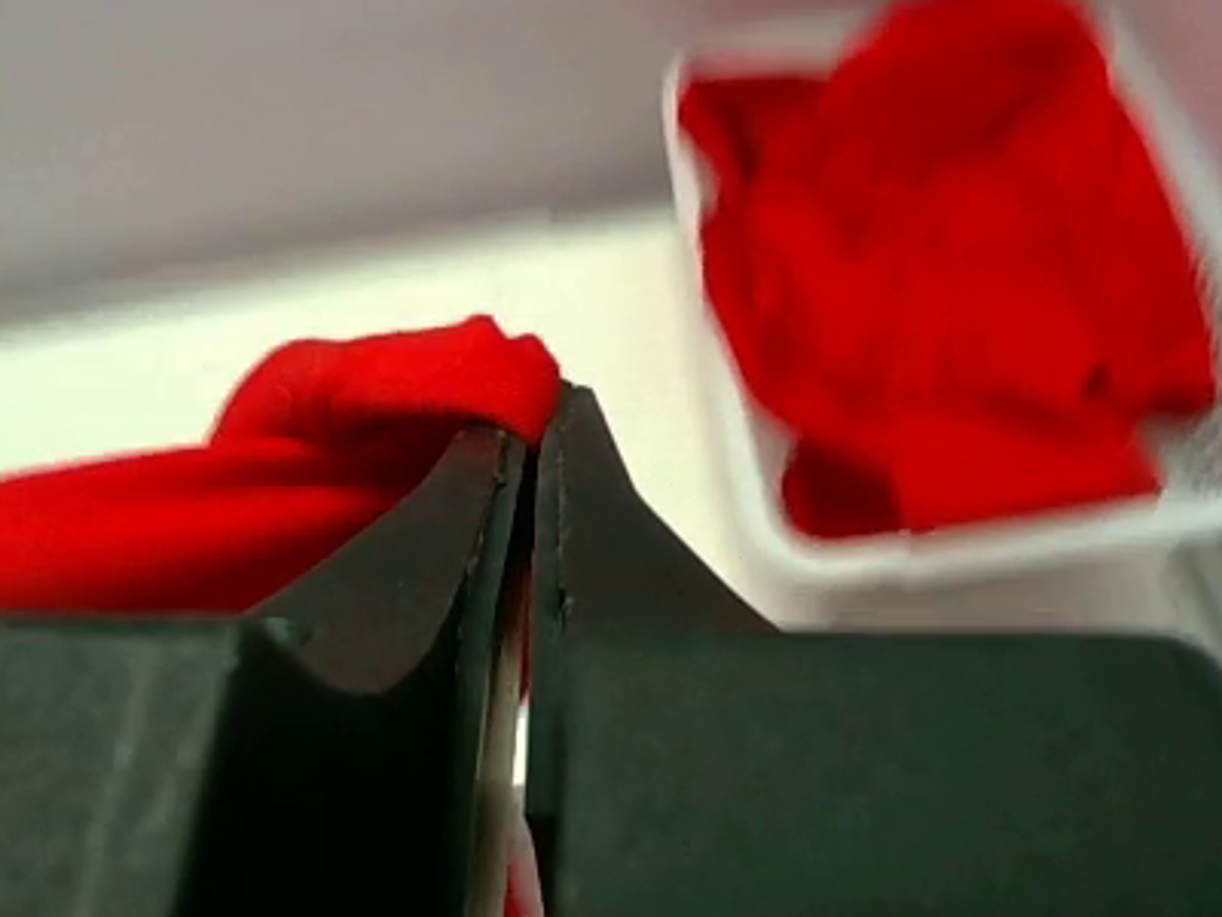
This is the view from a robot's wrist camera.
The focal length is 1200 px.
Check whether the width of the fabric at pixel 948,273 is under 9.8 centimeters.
Nope

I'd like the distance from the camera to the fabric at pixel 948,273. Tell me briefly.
Estimated at 65.1 centimeters.

